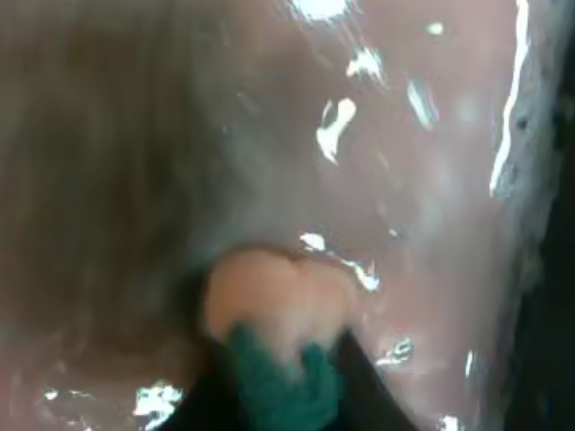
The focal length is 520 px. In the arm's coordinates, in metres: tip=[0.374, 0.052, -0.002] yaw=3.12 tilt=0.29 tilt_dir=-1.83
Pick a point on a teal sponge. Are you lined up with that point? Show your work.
Teal sponge: pixel (275, 373)
Spot straight below the gripper: (283, 336)
Error right in the picture ≈ -0.003 m
Error up in the picture ≈ 0.008 m (measured in the arm's xy plane; from this camera angle, the point appears below the landing spot)
Picture right, in the arm's axes = (cos(yaw), sin(yaw)) = (cos(3.12), sin(3.12)) = (-1.000, 0.022)
Picture up, in the arm's axes = (-sin(yaw), cos(yaw)) = (-0.022, -1.000)
Move = error right · picture right + error up · picture up = -0.003 · (-1.000, 0.022) + 0.008 · (-0.022, -1.000) = (0.003, -0.008) m
New position = tip + move = (0.374, 0.052) + (0.003, -0.008) = (0.377, 0.044) m
Length of the move = √(0.003² + (-0.008)²) = 0.009 m
Lined up (within 0.02 m)? 0.009 < 0.02, so yes
